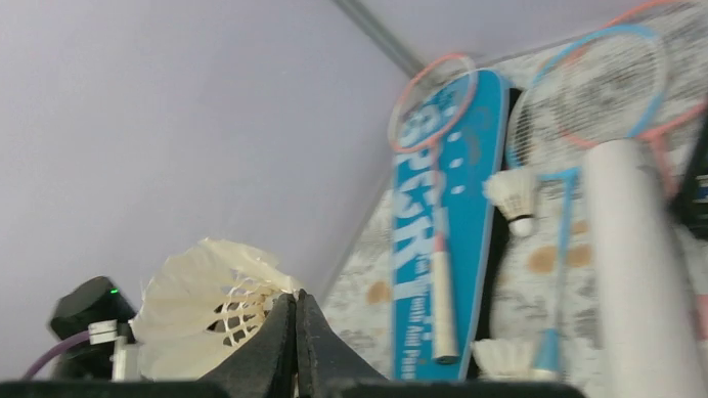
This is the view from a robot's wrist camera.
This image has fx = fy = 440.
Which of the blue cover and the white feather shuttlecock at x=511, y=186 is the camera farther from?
The blue cover.

